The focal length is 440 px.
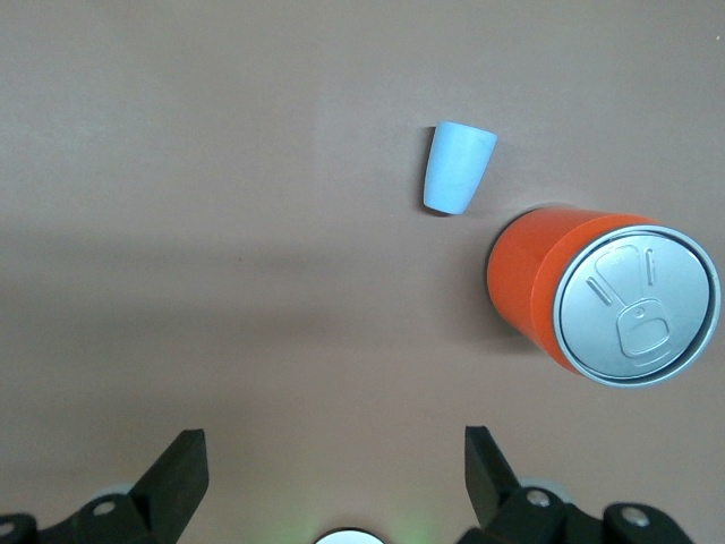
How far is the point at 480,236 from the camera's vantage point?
0.611m

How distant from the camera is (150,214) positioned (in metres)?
0.600

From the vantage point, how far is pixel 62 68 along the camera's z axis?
561 millimetres

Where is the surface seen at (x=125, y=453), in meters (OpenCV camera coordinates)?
(-0.373, 0.280, 0.675)

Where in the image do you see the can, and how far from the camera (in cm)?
(606, 295), 42.1 cm

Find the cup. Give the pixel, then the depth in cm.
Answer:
[458,169], 54.0 cm

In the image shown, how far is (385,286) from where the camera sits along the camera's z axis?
0.624 metres

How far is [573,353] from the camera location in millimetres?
434

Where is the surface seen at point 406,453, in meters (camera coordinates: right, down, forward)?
(0.063, 0.279, 0.678)

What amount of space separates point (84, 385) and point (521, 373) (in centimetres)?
65.4

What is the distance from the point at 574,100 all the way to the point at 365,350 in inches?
17.53

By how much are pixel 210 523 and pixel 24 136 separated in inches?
24.82

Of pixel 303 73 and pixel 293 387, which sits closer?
pixel 303 73

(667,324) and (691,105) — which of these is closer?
(667,324)

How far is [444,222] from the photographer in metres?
0.607

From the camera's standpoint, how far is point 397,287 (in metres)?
0.625

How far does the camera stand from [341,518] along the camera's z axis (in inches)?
27.57

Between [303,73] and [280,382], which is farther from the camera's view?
[280,382]

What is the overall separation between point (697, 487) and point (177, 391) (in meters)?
0.827
